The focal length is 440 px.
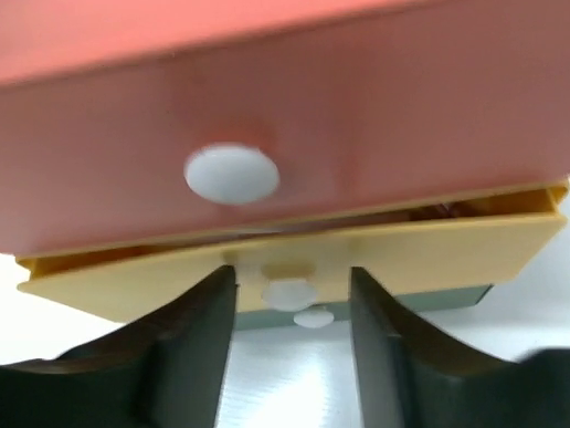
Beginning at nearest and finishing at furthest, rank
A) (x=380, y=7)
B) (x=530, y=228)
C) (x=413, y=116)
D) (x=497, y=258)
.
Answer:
1. (x=380, y=7)
2. (x=413, y=116)
3. (x=530, y=228)
4. (x=497, y=258)

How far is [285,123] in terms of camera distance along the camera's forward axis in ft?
0.320

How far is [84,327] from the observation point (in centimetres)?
30.2

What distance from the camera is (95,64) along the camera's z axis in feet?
0.276

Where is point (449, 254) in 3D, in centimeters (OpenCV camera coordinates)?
(5.9, 1.5, 15.2)

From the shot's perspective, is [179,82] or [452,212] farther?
[452,212]

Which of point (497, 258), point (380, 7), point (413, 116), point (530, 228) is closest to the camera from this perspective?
point (380, 7)

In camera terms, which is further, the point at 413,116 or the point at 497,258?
the point at 497,258

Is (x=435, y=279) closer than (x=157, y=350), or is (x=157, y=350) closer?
(x=157, y=350)

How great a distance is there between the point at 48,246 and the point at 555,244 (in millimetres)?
270

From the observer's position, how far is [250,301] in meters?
0.190

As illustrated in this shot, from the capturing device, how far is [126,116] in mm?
94

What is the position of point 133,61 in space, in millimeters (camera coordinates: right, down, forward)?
(-29, -29, 83)

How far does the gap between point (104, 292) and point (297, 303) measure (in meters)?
0.076

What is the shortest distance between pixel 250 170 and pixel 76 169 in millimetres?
44

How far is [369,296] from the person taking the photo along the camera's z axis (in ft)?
0.366

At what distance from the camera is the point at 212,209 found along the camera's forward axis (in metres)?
0.130

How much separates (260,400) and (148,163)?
192mm

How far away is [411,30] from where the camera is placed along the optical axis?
7.6 centimetres

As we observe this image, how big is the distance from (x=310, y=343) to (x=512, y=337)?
117 millimetres

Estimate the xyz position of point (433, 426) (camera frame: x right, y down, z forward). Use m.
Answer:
(0.019, 0.027, 0.053)

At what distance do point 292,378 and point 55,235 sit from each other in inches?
6.56

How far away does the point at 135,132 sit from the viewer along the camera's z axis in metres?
0.098
